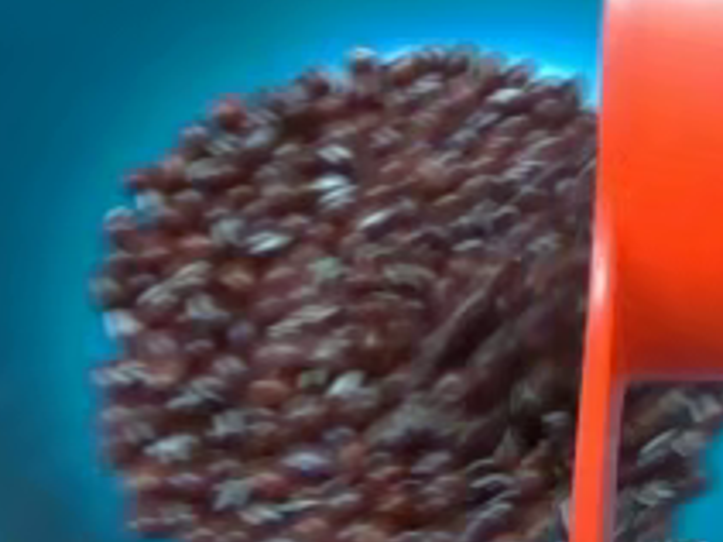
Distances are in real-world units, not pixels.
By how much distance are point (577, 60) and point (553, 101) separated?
1.2 centimetres

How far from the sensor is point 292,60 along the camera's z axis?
0.233 meters

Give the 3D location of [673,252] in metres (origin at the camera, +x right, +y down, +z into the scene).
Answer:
(0.026, -0.002, 0.092)

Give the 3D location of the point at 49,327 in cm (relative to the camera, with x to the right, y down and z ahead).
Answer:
(-4.7, 0.9, 19.4)

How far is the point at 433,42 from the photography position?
0.235 metres

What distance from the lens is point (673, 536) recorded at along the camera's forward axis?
0.180 m

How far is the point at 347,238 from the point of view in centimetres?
20.8

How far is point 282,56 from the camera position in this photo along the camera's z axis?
0.760 ft

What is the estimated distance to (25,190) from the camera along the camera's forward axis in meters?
0.197

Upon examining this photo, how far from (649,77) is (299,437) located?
0.370ft

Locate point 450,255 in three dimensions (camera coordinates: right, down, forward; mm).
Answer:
(17, -3, 206)

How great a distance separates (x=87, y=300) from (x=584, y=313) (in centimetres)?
8.5

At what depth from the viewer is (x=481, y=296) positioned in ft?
0.658

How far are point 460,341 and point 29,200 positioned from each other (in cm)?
7.4

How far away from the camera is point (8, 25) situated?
19.0cm

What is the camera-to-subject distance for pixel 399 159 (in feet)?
0.718
